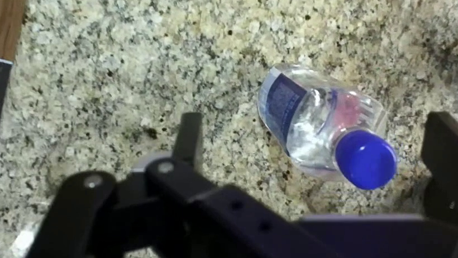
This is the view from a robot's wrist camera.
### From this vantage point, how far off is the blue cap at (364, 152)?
Roughly 22.4 centimeters from the viewpoint.

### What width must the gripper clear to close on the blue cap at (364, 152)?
Somewhere near 3.4 centimeters.

